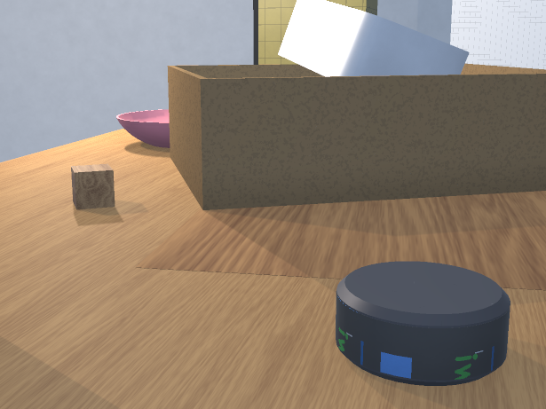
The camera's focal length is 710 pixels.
Query: So how far away from us is the spot at <371, 154> in this picture?
Result: 68.1 cm
Query: How far into the scene is the cube located at <92, 186>, counting from the camera?
Result: 65.7 cm
Query: Tell me how far into the scene the can located at <422, 322> sits, measured from the camera.
Result: 32.0 cm
Query: When you look at this picture and think about how far things are from the camera, which would you say is nearer, the spot at <138, 98> or the bin located at <362, 43>?
Result: The bin located at <362, 43>
Query: If I'm looking through this camera, how far away is the spot at <462, 365>?
Result: 32.4 cm
Query: What is the distance between the camera and the spot at <228, 28>?
Result: 286.8 cm
Query: How far is the can located at <422, 322> to the bin located at <362, 43>?
Result: 43.0 cm
